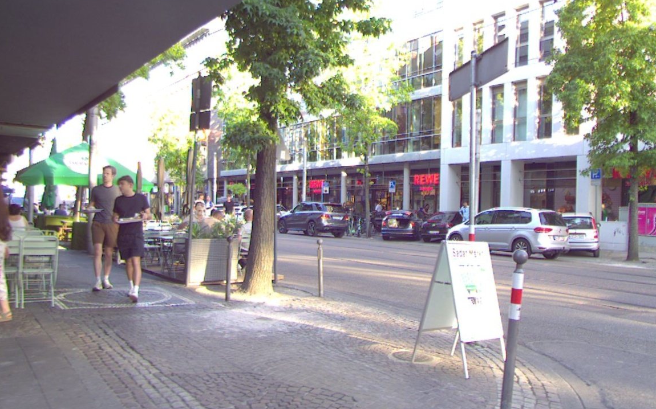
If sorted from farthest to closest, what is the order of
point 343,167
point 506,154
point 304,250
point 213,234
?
point 343,167 > point 506,154 > point 304,250 > point 213,234

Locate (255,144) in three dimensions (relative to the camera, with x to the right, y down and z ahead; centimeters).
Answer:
(-113, -89, 869)

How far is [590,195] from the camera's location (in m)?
24.4

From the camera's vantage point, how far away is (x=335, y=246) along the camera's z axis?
18.7 m

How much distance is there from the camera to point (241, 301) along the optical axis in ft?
26.3

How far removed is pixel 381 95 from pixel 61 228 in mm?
16450

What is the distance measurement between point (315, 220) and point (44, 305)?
71.3 ft

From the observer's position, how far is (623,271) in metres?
13.4

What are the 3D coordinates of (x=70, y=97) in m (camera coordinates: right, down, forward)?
(-5.70, -2.27, 12.36)

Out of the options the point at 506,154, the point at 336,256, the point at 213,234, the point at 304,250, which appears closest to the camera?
the point at 213,234

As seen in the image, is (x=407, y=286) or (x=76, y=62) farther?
(x=407, y=286)

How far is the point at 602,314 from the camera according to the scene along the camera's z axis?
7924 millimetres

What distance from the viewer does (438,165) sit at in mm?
31138

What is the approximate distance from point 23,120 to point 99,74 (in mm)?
7380

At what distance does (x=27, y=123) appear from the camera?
1687 cm

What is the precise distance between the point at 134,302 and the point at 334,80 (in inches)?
191

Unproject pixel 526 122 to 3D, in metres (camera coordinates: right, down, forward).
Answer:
(9.33, -3.70, 26.63)

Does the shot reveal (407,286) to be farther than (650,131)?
No

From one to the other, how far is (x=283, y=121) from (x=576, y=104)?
49.0ft

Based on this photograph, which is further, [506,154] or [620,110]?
[506,154]

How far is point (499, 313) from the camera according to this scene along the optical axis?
8.08 m

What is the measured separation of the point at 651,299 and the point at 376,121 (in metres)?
21.8

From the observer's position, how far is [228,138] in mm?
9088
